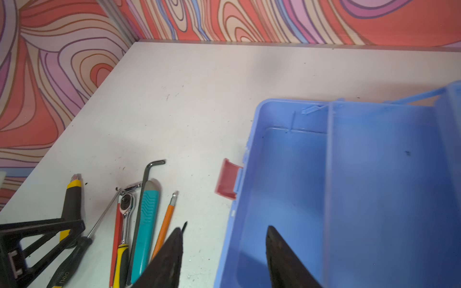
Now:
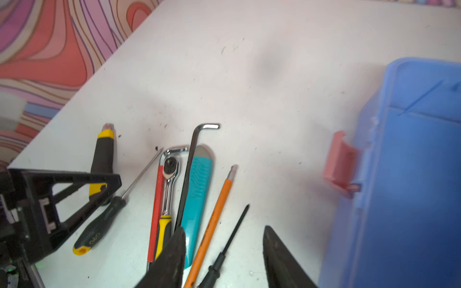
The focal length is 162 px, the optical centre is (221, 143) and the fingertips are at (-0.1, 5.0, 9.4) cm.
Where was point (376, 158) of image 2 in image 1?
[245, 173]
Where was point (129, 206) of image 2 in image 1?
[95, 243]
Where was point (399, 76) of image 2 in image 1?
[266, 112]
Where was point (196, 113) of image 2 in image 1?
[148, 153]
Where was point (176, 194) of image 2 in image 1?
[132, 225]
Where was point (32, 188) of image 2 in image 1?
[3, 244]
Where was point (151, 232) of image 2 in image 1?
[112, 261]
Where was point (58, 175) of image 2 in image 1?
[25, 230]
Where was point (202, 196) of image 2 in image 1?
[150, 222]
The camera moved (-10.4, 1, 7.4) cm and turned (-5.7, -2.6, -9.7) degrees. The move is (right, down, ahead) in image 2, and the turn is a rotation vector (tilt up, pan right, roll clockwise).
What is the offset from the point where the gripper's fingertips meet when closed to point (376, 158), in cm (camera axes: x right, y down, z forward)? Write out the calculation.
Match in image 1: (245, 173)
Lens distortion: small
Without the rotation = (245, 173) rotated by (5.7, 2.6, 9.7) degrees = (248, 161)
Parallax in x = 248 − 376 = -128 px
Pixels from centre = 248 − 221 = 27 px
Depth = (focal length × move right − pixels from centre × move ahead) ÷ parallax = (162 × (-10.4) − 27 × 7.4) ÷ (-128) = (-1684.8 − 199.8) ÷ (-128) = -1884.6 ÷ (-128) = 14.7 cm
Right of the camera = (x − centre x) × depth ÷ focal length = (376 − 221) × 14.7 ÷ 162 = 14.1 cm
Down from the camera = (y − centre y) × depth ÷ focal length = (158 − 143) × 14.7 ÷ 162 = 1.4 cm
Offset = (right, down, depth) − fingertips = (14.1, 1.4, 14.7) − (-0.1, 5.0, 9.4) = (14.2, -3.6, 5.3) cm
If I closed now, would that point be between the fingertips? no
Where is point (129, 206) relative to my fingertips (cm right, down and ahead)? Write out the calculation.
Match in image 1: (95, 243)
Lens distortion: small
Without the rotation = (95, 243) rotated by (5.7, 2.6, 9.7) degrees = (99, 199)
Parallax in x = 99 − 129 = -30 px
Pixels from centre = 99 − 221 = -122 px
Depth = (focal length × move right − pixels from centre × move ahead) ÷ parallax = (162 × (-10.4) − (-122) × 7.4) ÷ (-30) = (-1684.8 − (-902.8)) ÷ (-30) = -782 ÷ (-30) = 26.1 cm
Right of the camera ≈ -14.8 cm
Down from the camera ≈ 9.5 cm
Offset = (right, down, depth) − fingertips = (-14.8, 9.5, 26.1) − (-0.1, 5.0, 9.4) = (-14.7, 4.5, 16.7) cm
If I closed now, would that point be between the fingertips? no
